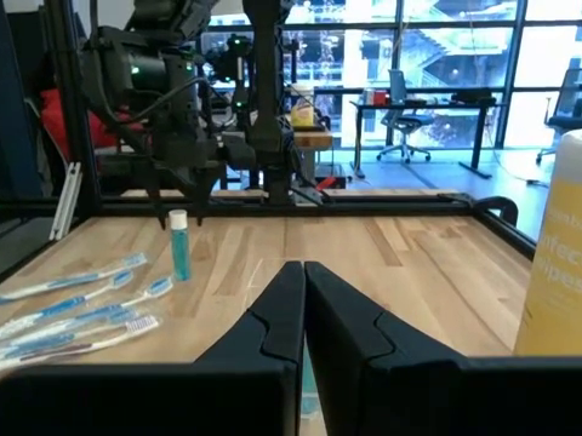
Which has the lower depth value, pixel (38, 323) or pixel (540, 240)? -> It looks like pixel (540, 240) is nearer.
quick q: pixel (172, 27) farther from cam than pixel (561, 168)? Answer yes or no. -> yes
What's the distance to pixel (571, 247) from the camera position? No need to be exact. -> 263 mm, roughly.
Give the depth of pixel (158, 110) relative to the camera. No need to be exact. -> I'd estimate 427 mm.
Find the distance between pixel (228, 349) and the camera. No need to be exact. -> That's 61 mm.
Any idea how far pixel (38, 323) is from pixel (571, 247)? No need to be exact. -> Roughly 486 mm.
